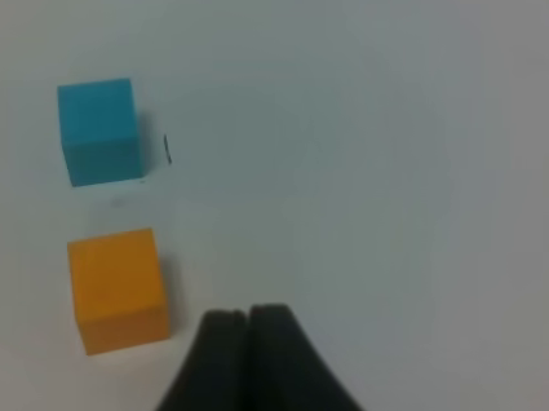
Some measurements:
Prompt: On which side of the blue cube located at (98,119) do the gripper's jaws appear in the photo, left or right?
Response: Right.

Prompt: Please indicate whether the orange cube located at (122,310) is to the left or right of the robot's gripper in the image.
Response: Left.

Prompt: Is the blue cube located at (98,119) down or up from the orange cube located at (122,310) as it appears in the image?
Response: Up.

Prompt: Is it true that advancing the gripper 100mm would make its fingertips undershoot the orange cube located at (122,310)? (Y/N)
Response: Y.

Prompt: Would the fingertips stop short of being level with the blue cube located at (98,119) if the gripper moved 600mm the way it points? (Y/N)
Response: N.

